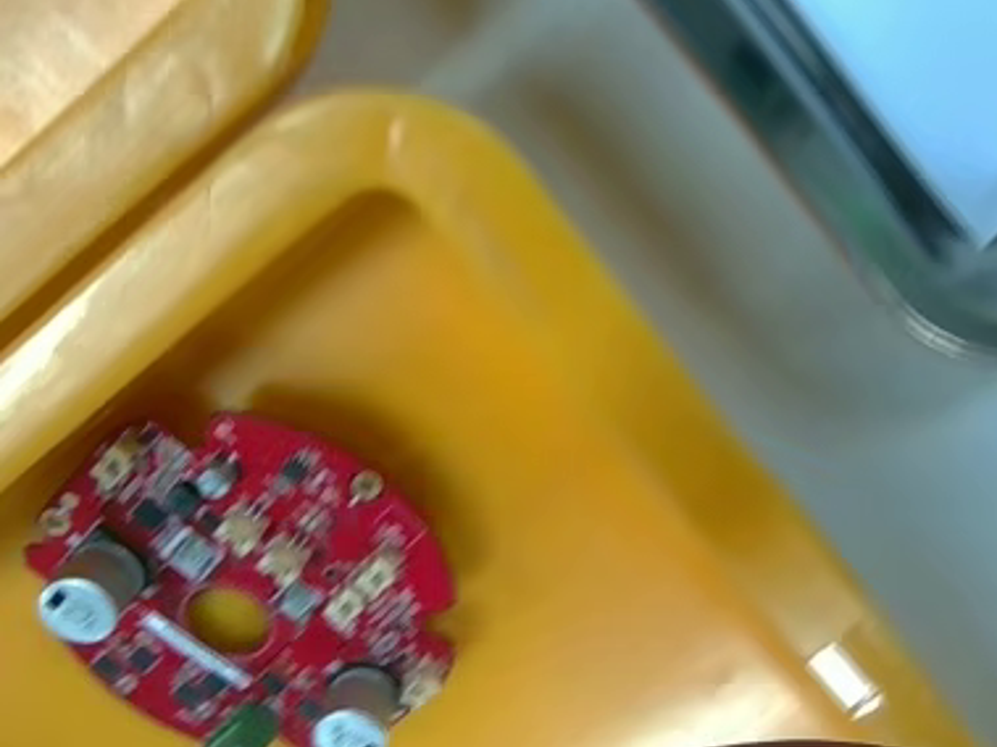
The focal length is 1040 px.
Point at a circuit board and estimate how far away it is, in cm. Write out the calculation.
Pixel: (330, 564)
Edges: (95, 450), (396, 718)
Size in pixels = √((396 − 95)² + (718 − 450)²) = 403 px
Real size ≈ 8.6 cm
Depth = focal length × real size ÷ size in pixels = 1040 × 8.6 ÷ 403 = 22.2 cm
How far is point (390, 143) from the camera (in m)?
0.15
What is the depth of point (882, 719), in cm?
18.9
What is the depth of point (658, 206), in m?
0.22
